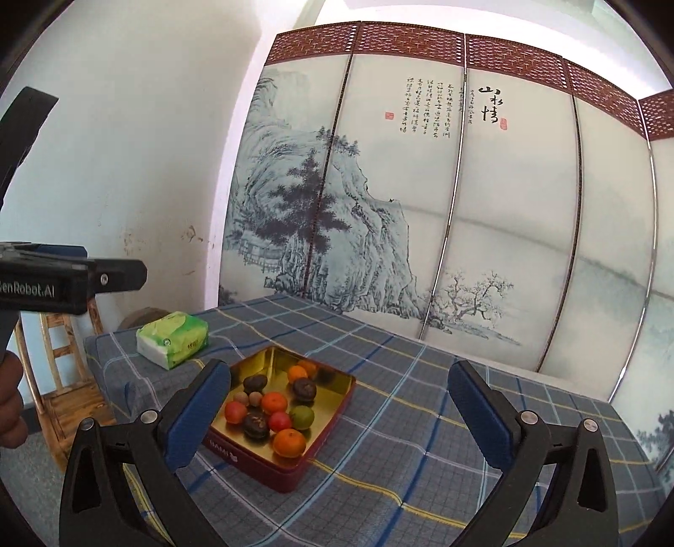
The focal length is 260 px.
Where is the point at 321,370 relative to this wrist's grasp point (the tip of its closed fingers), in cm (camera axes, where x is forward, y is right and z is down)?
(31.5, -3.1, 11.6)

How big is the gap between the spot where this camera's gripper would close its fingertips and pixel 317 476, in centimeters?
23.5

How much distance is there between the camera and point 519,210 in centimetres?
71.3

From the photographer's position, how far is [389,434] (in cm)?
35.2

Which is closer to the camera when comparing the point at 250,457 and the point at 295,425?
the point at 250,457

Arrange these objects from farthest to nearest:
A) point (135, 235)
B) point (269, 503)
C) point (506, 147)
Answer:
point (135, 235) > point (506, 147) > point (269, 503)

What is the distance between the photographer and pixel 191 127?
2.878ft

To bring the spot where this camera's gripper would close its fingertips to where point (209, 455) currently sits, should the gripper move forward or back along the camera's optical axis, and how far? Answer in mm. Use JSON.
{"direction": "forward", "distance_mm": 111}

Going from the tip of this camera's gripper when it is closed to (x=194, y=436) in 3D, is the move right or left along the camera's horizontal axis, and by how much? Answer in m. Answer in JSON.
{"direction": "left", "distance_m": 0.051}

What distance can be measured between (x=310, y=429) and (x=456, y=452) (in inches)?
9.21

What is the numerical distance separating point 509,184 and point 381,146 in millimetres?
497

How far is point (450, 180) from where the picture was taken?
2.654 ft

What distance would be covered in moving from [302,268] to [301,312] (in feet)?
0.869

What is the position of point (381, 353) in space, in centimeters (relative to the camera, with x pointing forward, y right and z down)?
(64.9, 11.3, 17.6)

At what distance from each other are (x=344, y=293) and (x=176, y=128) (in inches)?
40.74

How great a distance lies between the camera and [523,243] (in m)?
0.721

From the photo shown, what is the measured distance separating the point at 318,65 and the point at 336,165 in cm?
55.6

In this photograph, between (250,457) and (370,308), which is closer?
(250,457)

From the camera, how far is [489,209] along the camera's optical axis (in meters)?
0.765

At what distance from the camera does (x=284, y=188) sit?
1.019 meters

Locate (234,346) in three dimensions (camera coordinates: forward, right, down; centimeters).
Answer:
(50.4, -21.8, 12.8)

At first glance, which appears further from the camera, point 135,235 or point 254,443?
point 135,235

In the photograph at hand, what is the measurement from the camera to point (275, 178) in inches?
40.37

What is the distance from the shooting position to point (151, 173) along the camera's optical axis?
2.600 ft

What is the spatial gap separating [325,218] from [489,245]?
61.8 centimetres

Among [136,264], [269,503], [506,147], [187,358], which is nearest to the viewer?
[136,264]

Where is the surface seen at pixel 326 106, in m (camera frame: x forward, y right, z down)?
(0.900, -0.048, -0.751)
